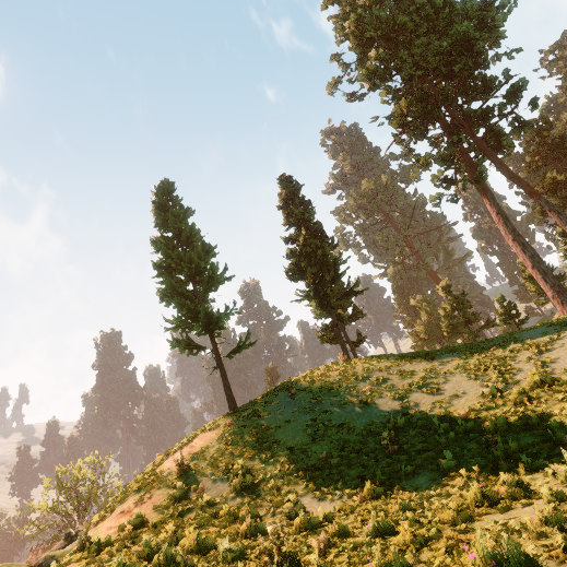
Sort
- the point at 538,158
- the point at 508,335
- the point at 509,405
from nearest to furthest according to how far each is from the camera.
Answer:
the point at 509,405 < the point at 508,335 < the point at 538,158

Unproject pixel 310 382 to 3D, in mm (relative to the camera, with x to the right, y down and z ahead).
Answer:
(1336, 5124, 18740)

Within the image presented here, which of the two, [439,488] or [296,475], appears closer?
[439,488]

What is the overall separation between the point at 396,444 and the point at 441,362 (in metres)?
6.89

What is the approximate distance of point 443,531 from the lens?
6.83 metres

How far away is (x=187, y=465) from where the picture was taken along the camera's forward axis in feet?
44.6

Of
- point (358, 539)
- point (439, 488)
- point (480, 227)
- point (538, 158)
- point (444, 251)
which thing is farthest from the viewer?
point (480, 227)

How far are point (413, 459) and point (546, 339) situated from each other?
8.46 m

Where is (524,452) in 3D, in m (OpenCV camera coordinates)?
(5.73, 4.01, 9.04)

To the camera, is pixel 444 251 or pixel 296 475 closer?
pixel 296 475

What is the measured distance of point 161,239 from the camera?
866 inches

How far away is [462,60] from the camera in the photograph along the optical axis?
2753 cm

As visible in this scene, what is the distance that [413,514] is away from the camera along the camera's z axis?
808cm

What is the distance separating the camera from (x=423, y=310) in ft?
172

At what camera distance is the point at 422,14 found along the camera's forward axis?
29386 millimetres

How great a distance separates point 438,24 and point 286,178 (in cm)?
1790

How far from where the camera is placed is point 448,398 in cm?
1404

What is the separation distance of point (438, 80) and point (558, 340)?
3112cm

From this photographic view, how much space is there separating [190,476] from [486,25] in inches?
1381

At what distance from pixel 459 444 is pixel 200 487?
8.57 m

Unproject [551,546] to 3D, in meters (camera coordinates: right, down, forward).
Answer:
(3.30, 3.25, 4.80)

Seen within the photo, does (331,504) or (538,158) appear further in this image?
(538,158)

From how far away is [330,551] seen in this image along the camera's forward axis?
23.6 feet
